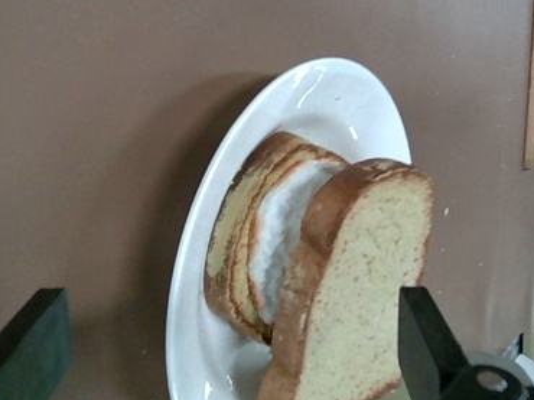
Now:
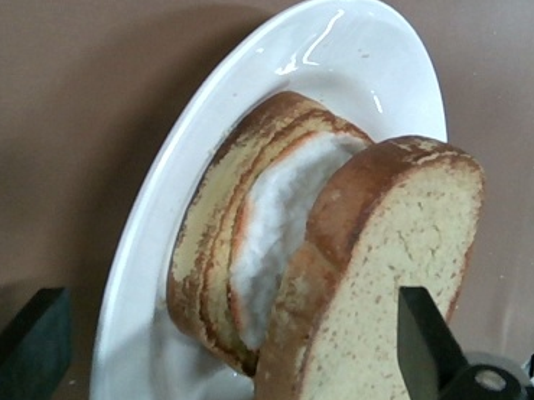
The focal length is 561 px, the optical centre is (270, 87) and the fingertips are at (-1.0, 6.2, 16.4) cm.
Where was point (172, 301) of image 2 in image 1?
[208, 291]
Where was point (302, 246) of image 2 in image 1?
[298, 244]
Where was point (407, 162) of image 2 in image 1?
[368, 179]
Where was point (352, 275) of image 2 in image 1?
[335, 261]
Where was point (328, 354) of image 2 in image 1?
[322, 319]
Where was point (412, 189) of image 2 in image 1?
[373, 198]
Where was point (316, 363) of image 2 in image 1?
[314, 325]
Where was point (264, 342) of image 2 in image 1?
[277, 315]
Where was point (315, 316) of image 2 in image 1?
[310, 292]
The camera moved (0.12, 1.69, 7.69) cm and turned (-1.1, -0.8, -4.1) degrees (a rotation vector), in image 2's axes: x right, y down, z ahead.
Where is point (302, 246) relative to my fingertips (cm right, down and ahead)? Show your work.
Match in image 1: (298, 244)
Lens distortion: small, but the shift is too small to rely on once the turn is undone
Depth ≈ 17.8 cm
Right of the camera = (x - centre x) · depth / focal length = (302 - 270) · 17.8 / 561 = 1.0 cm
Down from the camera = (y - centre y) · depth / focal length = (246 - 87) · 17.8 / 561 = 5.0 cm
From the fingertips = (right, down, depth) - fingertips = (1.0, 5.0, 17.8) - (-1.0, 6.2, 16.4) = (2.0, -1.2, 1.4) cm
Between the fingers? maybe
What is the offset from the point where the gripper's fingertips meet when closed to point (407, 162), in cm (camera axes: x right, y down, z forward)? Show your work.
Match in image 1: (368, 179)
Lens distortion: small
With the camera's turn undone = (368, 179) rotated by (1.1, 0.8, 4.1) degrees = (369, 175)
Shift in x = 369 - 407 = -38 px
Pixels from centre = 369 - 270 = 99 px
Depth = (focal length · move right - pixels from centre · move ahead) / shift = (561 · 0.12 - 99 · 7.69) / (-38) = (67.32 - 761.31) / (-38) = -693.99 / (-38) = 18.3 cm
Right of the camera = (x - centre x) · depth / focal length = (407 - 270) · 18.3 / 561 = 4.5 cm
Down from the camera = (y - centre y) · depth / focal length = (162 - 87) · 18.3 / 561 = 2.4 cm
From the fingertips = (right, down, depth) - fingertips = (4.5, 2.4, 18.3) - (-1.0, 6.2, 16.4) = (5.5, -3.8, 1.9) cm
Between the fingers? no
